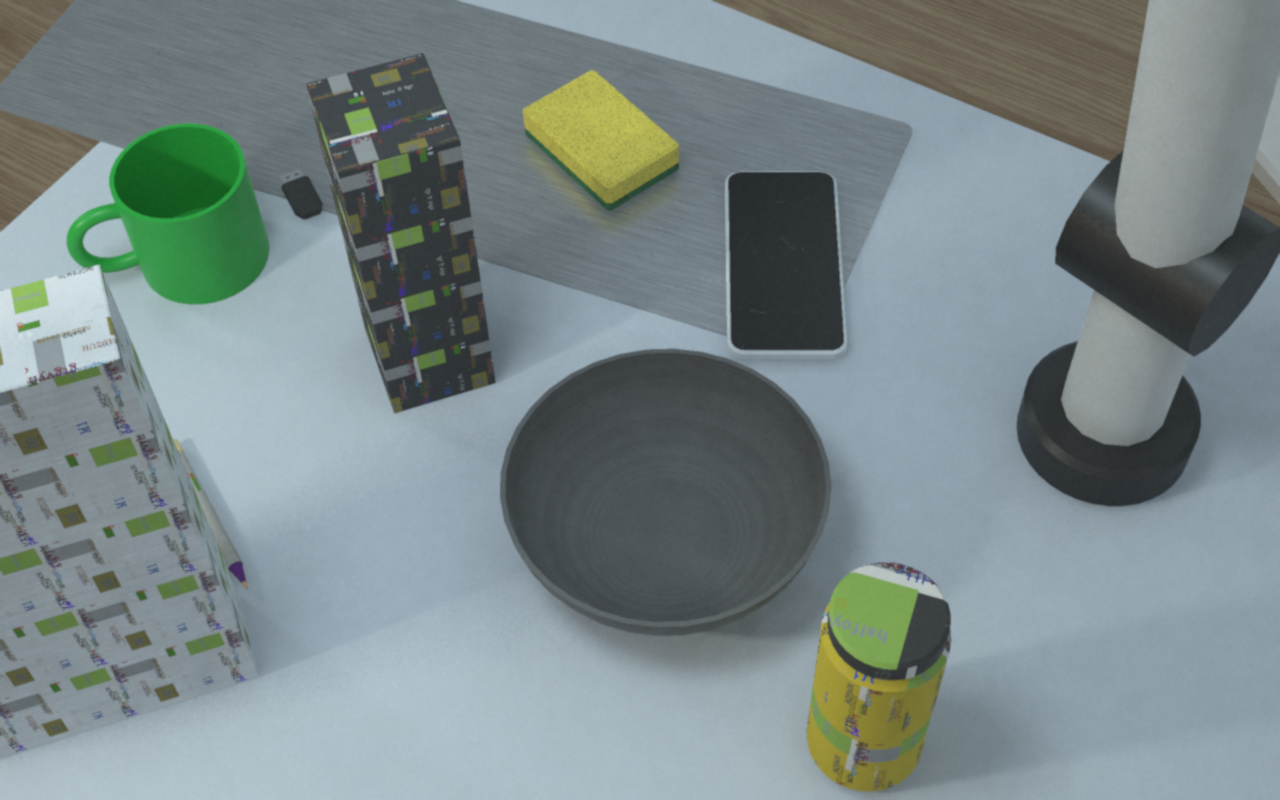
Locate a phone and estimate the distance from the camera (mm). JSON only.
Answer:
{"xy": [784, 266], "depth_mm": 1090}

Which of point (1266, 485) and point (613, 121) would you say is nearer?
point (1266, 485)

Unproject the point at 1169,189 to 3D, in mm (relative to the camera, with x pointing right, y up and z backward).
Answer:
(244, 97, -791)

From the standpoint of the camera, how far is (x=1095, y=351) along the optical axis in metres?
0.929

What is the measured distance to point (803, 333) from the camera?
1.058 metres

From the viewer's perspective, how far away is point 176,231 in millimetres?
1036

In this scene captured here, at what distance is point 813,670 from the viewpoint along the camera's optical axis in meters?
0.935

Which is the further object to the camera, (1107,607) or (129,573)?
(1107,607)

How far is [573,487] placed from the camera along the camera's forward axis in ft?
3.254

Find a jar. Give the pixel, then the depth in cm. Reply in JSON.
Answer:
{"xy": [877, 675], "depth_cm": 78.7}

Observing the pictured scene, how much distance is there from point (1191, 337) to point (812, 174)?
348 millimetres

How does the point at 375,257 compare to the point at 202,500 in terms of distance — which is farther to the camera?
the point at 202,500

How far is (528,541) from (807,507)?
6.14 inches

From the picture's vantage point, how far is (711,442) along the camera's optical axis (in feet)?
3.301

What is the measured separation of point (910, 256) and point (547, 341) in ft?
0.791

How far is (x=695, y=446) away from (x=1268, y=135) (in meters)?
1.006

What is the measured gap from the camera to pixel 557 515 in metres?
0.979

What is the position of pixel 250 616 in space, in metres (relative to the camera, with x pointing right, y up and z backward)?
(-0.218, -0.121, -0.961)

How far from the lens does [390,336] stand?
98.2cm
